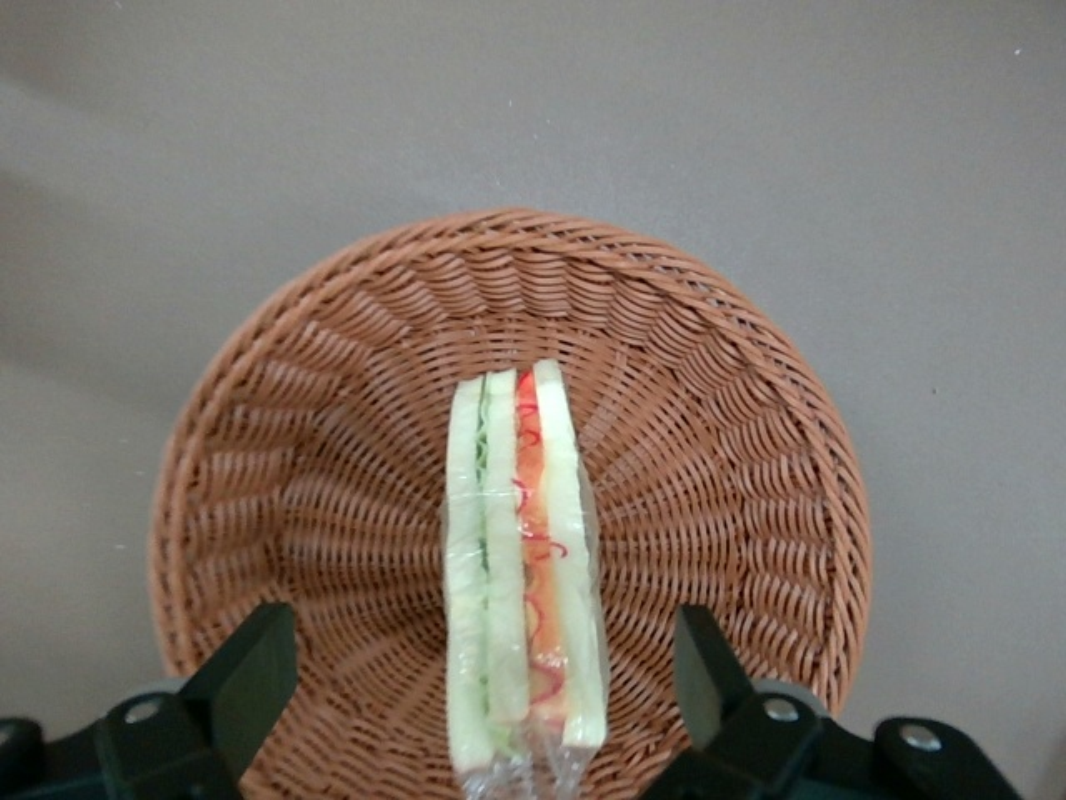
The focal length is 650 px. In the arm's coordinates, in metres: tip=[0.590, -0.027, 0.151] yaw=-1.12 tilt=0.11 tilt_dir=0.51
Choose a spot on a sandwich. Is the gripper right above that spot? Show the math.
Sandwich: at (518, 569)
Spot straight below the gripper: (501, 557)
Offset right in the picture ≈ 0.006 m
Offset up in the picture ≈ -0.003 m
Picture right, in the arm's axes = (cos(yaw), sin(yaw)) = (cos(-1.12), sin(-1.12)) = (0.436, -0.900)
Picture up, in the arm's axes = (-sin(yaw), cos(yaw)) = (0.900, 0.436)
Move = offset right × picture right + offset up × picture up = 0.006 × (0.436, -0.900) + (-0.003) × (0.900, 0.436) = (0.000, -0.007) m
Goal = tip + move = (0.590, -0.027) + (0.000, -0.007) = (0.590, -0.034) m
Length of the move = √(0.000² + (-0.007)²) = 0.007 m
Lined up (within 0.02 m)? 0.007 < 0.02, so yes
